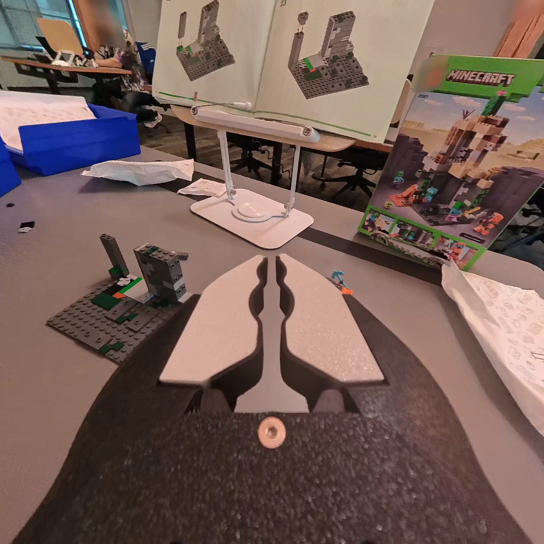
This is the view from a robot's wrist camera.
deeper object, point (100, 67) vs point (144, 184) = Point (100, 67)
lens-to-point (33, 218) distance = 16 inches
range to point (33, 57) = 103 inches
farthest of point (439, 194) and point (195, 204) = Point (195, 204)
true distance point (33, 218) to point (439, 194) = 27 inches
distance from camera to point (285, 235) = 17 inches
